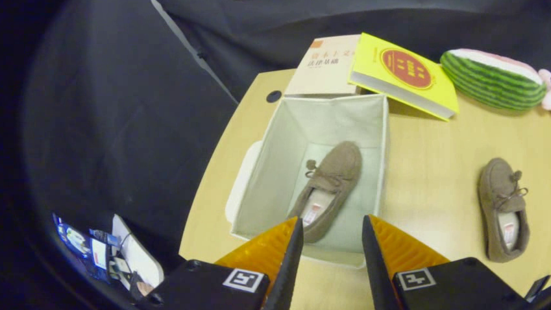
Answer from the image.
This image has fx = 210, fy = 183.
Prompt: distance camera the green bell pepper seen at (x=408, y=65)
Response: No green bell pepper in view, so I can't say.

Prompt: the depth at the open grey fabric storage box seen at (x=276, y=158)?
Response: ~383 mm.

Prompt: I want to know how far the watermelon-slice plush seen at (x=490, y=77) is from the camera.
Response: ~241 mm.

